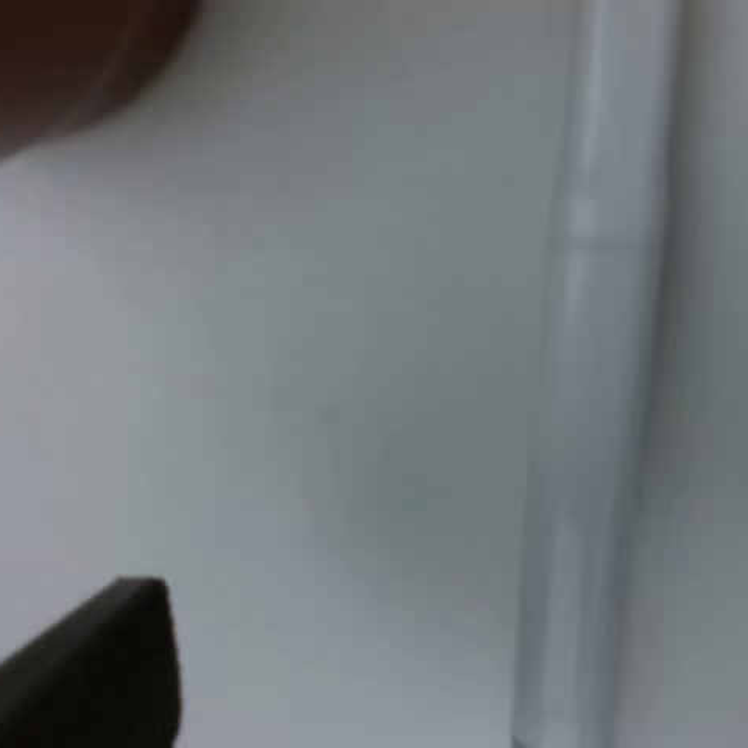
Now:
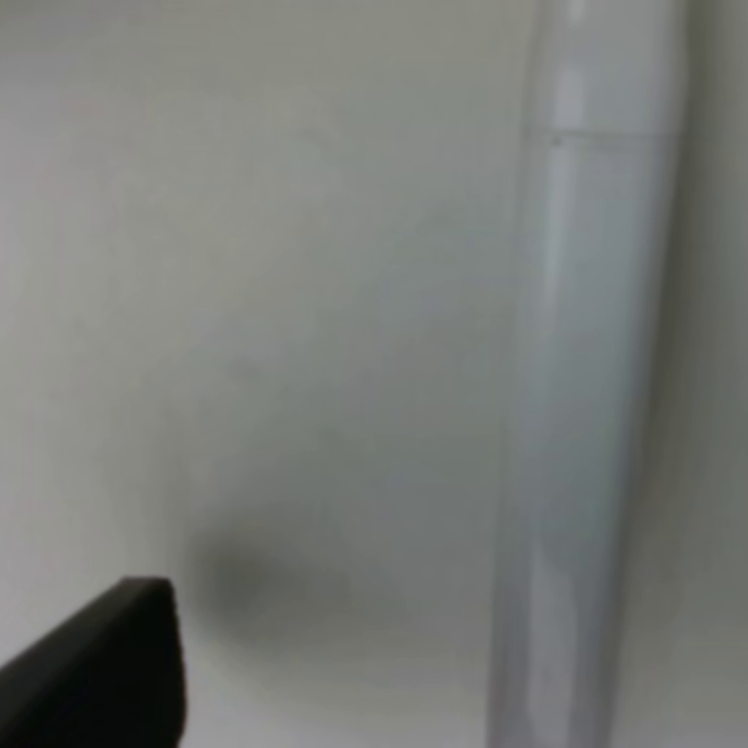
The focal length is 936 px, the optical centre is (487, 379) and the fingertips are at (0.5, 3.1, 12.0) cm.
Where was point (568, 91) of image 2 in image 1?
[580, 209]
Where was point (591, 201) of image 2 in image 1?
[597, 289]
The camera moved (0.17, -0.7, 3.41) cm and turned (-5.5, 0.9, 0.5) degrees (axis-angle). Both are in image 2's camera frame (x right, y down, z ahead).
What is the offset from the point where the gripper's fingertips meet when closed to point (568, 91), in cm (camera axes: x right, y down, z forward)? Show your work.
Match in image 1: (580, 209)
Lens distortion: small
Corrected for the turn = (580, 209) rotated by (5.5, -0.9, -0.5) degrees = (565, 114)
Shift in y = 114 − 91 = 23 px
Pixels from centre = 114 − 379 = -265 px
Depth = (focal length × move down − pixels from centre × move ahead) / shift = (936 × (-0.7) − (-265) × 3.41) / 23 = (-655.2 − (-903.65)) / 23 = 248.45 / 23 = 10.8 cm
Right of the camera = (x − centre x) × depth / focal length = (568 − 487) × 10.8 / 936 = 0.9 cm
Down from the camera = (y − centre y) × depth / focal length = (91 − 379) × 10.8 / 936 = -3.3 cm
Offset = (right, down, depth) − fingertips = (0.9, -3.3, 10.8) − (0.5, 3.1, 12.0) = (0.4, -6.4, -1.2) cm
Would closing now pinch that exact spot? no
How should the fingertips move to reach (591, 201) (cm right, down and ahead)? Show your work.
Match in image 1: (597, 289)
Lens distortion: small
Corrected for the turn = (597, 289) rotated by (5.5, -0.9, -0.5) degrees = (582, 197)
Shift in x = 582 − 591 = -9 px, too small to triangulate
Depth ≈ 10.5 cm
Right of the camera = (x − centre x) × depth / focal length = (591 − 487) × 10.5 / 936 = 1.2 cm
Down from the camera = (y − centre y) × depth / focal length = (201 − 379) × 10.5 / 936 = -2.0 cm
Offset = (right, down, depth) − fingertips = (1.2, -2.0, 10.5) − (0.5, 3.1, 12.0) = (0.7, -5.1, -1.5) cm
Would closing now pinch that exact spot? no
